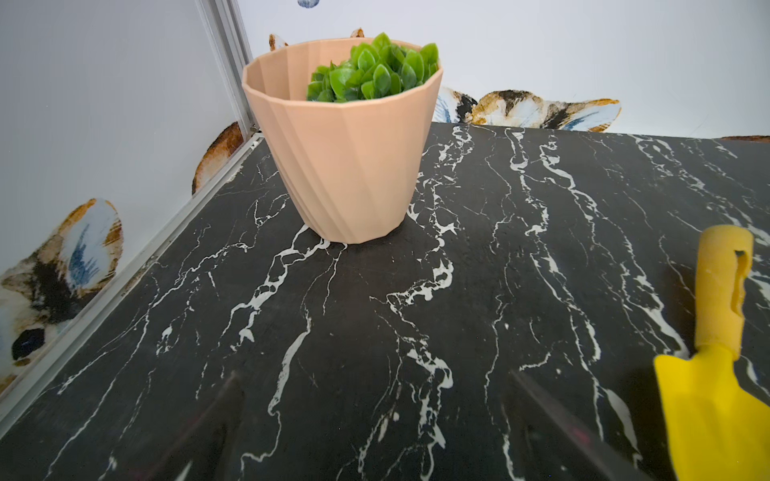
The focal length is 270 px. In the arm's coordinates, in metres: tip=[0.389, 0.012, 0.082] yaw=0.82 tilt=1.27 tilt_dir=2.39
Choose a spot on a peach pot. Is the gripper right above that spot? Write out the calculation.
Peach pot: pixel (345, 158)
Where the gripper would land: (376, 436)
Gap right in the image ≈ -0.017 m
Gap up in the image ≈ 0.112 m
Image right, in the arm's axes = (cos(yaw), sin(yaw)) = (cos(0.82), sin(0.82)) = (0.682, 0.731)
Image up, in the arm's axes = (-sin(yaw), cos(yaw)) = (-0.731, 0.682)
Move = gap right × image right + gap up × image up = -0.017 × (0.682, 0.731) + 0.112 × (-0.731, 0.682) = (-0.093, 0.064) m
New position = tip + move = (0.389, 0.012) + (-0.093, 0.064) = (0.296, 0.076) m
Length of the move = √((-0.093)² + 0.064²) = 0.113 m
Lined up (within 0.02 m)? 0.113 ≥ 0.02, so no
